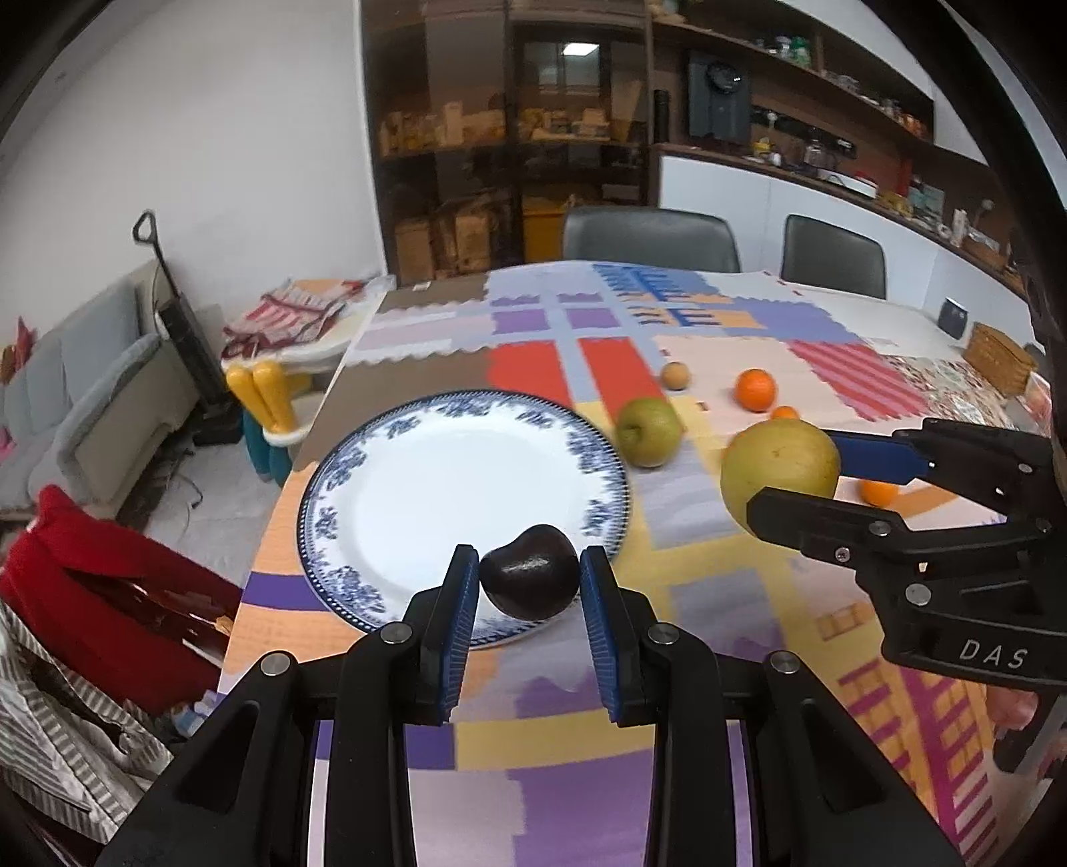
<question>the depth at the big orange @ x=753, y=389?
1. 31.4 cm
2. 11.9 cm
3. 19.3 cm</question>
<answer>1</answer>
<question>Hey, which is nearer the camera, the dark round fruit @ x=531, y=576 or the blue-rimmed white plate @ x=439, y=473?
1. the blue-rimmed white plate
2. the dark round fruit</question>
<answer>2</answer>
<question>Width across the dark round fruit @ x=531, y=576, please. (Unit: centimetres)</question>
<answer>2.9 cm</answer>
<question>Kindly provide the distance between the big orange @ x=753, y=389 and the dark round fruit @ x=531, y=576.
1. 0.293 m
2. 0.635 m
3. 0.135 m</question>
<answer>1</answer>
